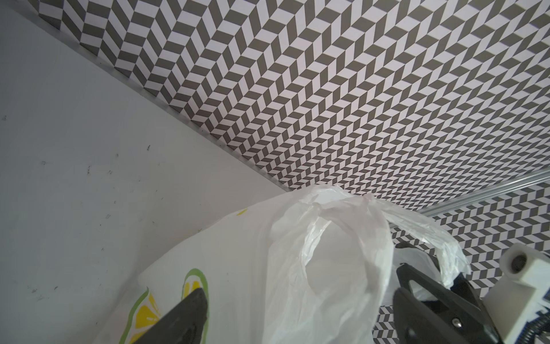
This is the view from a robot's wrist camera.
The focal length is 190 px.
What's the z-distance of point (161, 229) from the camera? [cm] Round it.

I'd say 34 centimeters.

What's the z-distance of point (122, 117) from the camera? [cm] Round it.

I'd say 36 centimeters.

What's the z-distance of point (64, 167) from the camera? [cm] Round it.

I'd say 27 centimeters.

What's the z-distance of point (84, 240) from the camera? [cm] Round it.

I'd say 26 centimeters.

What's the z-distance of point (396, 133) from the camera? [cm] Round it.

I'd say 51 centimeters.

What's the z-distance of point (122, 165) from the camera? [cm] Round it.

I'd say 33 centimeters.

